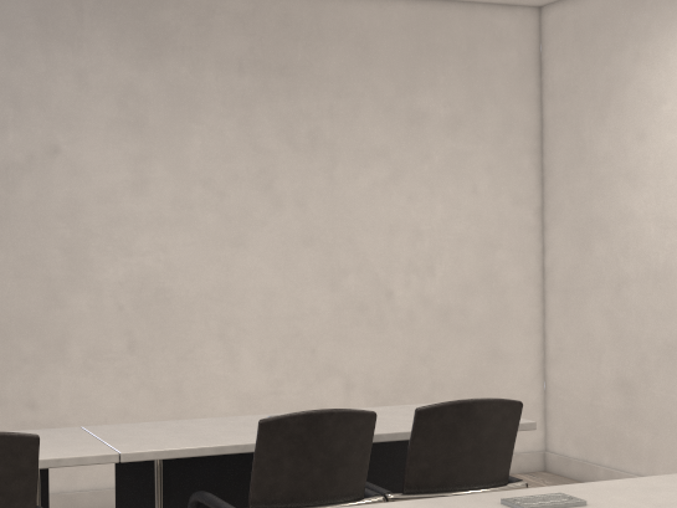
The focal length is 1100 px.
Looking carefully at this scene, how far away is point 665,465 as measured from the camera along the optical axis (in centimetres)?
617

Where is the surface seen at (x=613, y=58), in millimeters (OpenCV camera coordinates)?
(1566, -1120, 6519)

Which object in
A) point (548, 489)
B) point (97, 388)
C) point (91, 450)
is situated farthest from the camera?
point (97, 388)

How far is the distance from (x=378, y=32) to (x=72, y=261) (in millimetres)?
2293

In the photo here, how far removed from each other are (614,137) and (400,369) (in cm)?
183

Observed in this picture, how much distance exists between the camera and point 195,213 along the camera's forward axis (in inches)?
242

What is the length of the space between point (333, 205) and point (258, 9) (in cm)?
121

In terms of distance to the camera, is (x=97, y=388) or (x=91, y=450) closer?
(x=91, y=450)

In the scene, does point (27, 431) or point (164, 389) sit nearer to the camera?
point (27, 431)

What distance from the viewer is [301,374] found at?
6411mm

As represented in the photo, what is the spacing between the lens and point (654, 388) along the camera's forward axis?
6245mm

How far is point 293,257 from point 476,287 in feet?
4.06

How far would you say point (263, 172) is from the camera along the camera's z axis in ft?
20.7

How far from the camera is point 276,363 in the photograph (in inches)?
250

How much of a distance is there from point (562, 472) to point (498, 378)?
686 millimetres

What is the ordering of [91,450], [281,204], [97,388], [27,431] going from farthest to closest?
[281,204]
[97,388]
[27,431]
[91,450]

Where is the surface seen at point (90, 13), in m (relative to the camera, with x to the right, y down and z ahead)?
(-1.35, -1.31, 5.89)

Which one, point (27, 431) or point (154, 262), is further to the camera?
point (154, 262)

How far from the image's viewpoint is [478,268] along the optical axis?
693cm

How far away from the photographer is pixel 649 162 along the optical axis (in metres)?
6.26

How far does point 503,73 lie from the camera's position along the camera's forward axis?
702 centimetres

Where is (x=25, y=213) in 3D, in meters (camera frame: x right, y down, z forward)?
(-1.66, -0.22, 5.73)

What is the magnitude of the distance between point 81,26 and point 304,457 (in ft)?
11.4
